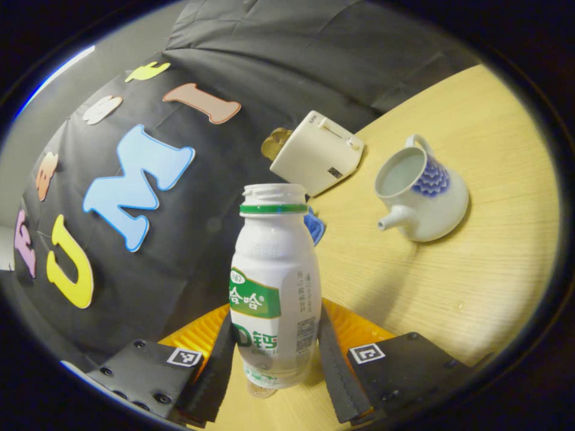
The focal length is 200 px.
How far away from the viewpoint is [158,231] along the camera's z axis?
44.9cm

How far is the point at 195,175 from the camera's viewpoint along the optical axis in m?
0.49

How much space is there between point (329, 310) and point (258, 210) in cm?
9.3

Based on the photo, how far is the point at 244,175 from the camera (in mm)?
522

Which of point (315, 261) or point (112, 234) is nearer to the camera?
point (315, 261)

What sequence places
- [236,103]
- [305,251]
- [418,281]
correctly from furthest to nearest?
[236,103] > [418,281] > [305,251]

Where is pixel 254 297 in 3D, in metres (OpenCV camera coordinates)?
(-0.016, 0.049, 0.091)

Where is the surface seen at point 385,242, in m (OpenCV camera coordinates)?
(0.121, 0.036, 0.212)

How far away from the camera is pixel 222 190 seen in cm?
50.3

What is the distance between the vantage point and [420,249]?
156mm

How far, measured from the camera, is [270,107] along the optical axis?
575 millimetres

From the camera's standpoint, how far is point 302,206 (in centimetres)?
10.7

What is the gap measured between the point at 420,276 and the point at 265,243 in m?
0.15

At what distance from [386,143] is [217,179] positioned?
44.4 centimetres

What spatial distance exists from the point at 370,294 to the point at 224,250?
41.2 centimetres

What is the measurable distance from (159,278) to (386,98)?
1.00 meters

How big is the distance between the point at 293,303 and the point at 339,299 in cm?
14.9

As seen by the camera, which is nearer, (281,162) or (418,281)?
(418,281)

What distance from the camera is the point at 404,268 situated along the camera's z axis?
159 mm

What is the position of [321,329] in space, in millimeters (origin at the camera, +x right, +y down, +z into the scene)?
(23, 79, 97)

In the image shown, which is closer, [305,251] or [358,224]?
[305,251]

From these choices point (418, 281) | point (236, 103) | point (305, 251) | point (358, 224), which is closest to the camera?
point (305, 251)

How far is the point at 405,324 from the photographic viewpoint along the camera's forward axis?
11.2 centimetres
